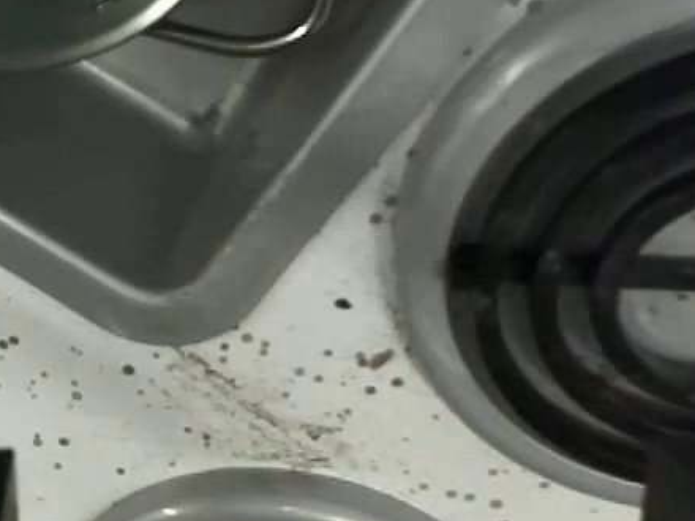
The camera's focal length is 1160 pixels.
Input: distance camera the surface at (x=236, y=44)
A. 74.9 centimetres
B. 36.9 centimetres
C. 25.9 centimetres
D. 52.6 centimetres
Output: C
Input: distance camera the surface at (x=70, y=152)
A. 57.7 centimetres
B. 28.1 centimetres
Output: B
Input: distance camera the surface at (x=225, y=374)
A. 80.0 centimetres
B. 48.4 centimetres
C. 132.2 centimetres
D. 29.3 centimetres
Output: D
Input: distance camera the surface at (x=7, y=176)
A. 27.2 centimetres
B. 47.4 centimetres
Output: A
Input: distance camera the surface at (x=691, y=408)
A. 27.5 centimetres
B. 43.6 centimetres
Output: A
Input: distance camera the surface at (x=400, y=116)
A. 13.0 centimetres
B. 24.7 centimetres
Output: B
